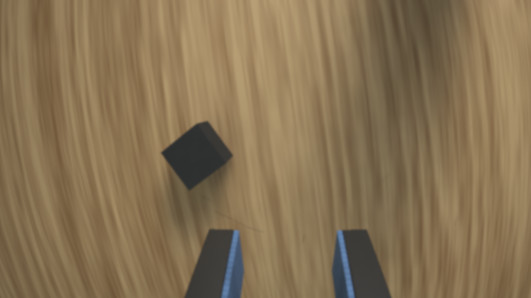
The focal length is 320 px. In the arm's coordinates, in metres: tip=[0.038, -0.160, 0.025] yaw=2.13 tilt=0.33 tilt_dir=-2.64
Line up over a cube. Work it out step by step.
Cube: pixel (197, 154)
Spot straight below the gripper: (285, 194)
Offset right in the image ≈ -0.044 m
Offset up in the image ≈ 0.028 m
Image right, in the arm's axes = (cos(yaw), sin(yaw)) = (cos(2.13), sin(2.13)) = (-0.531, 0.848)
Image up, in the arm's axes = (-sin(yaw), cos(yaw)) = (-0.848, -0.531)
Move = offset right × image right + offset up × image up = -0.044 × (-0.531, 0.848) + 0.028 × (-0.848, -0.531) = (0.000, -0.052) m
New position = tip + move = (0.038, -0.160) + (0.000, -0.052) = (0.038, -0.212) m
Distance to move = √(0.000² + (-0.052)²) = 0.052 m
Lined up before the move (within 0.02 m)? 0.052 ≥ 0.02, so no
